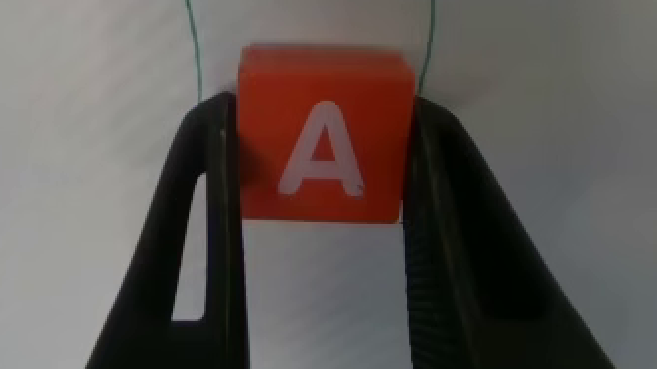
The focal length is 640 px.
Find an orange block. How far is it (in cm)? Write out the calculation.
Location: (322, 94)
Edge pixels: (320, 221), (328, 46)
Size in the image = √((328 - 320)² + (221 - 46)²) = 175 px
True size ≈ 3.2 cm
Distance from the camera = focal length × true size / size in the image = 640 × 3.2 / 175 = 11.7 cm
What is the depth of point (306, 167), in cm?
11.1
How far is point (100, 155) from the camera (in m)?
0.135
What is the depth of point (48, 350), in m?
0.157
